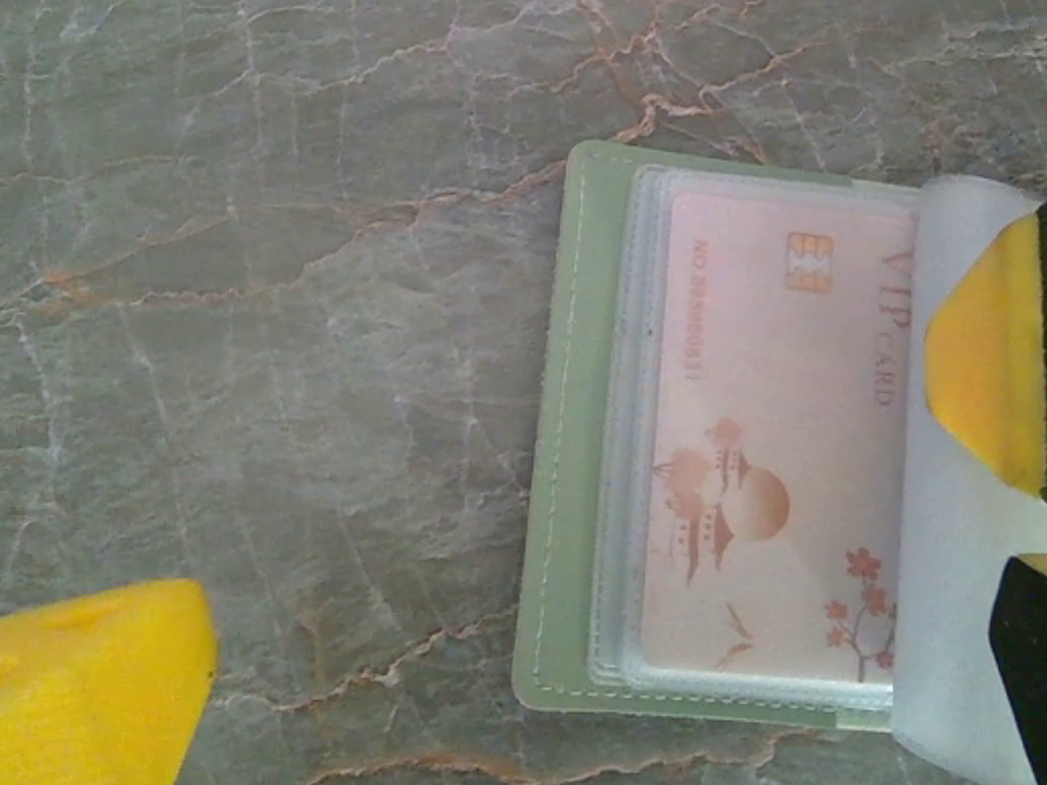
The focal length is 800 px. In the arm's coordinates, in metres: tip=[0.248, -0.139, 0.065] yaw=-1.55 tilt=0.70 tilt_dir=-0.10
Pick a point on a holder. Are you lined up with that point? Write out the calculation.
Holder: pixel (552, 485)
Where the gripper would land if lowered straight down: (578, 567)
Gap right in the picture ≈ -0.005 m
Gap up in the picture ≈ 0.015 m
Picture right, in the arm's axes = (cos(yaw), sin(yaw)) = (cos(-1.55), sin(-1.55)) = (0.021, -1.000)
Picture up, in the arm's axes = (-sin(yaw), cos(yaw)) = (1.000, 0.021)
Move = gap right × picture right + gap up × picture up = -0.005 × (0.021, -1.000) + 0.015 × (1.000, 0.021) = (0.015, 0.005) m
Target = tip + move = (0.248, -0.139) + (0.015, 0.005) = (0.263, -0.134) m
Length of the move = √(0.015² + 0.005²) = 0.016 m
Lined up (within 0.02 m)? 0.016 < 0.02, so yes
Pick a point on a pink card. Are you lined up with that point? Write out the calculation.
Pink card: pixel (763, 445)
Where the gripper would land if lowered straight down: (578, 567)
Gap right in the picture ≈ 0.033 m
Gap up in the picture ≈ 0.021 m
Picture right, in the arm's axes = (cos(yaw), sin(yaw)) = (cos(-1.55), sin(-1.55)) = (0.021, -1.000)
Picture up, in the arm's axes = (-sin(yaw), cos(yaw)) = (1.000, 0.021)
Move = gap right × picture right + gap up × picture up = 0.033 × (0.021, -1.000) + 0.021 × (1.000, 0.021) = (0.022, -0.033) m
Target = tip + move = (0.248, -0.139) + (0.022, -0.033) = (0.270, -0.172) m
Length of the move = √(0.022² + (-0.033)²) = 0.040 m
Lined up (within 0.02 m)? 0.040 ≥ 0.02, so no
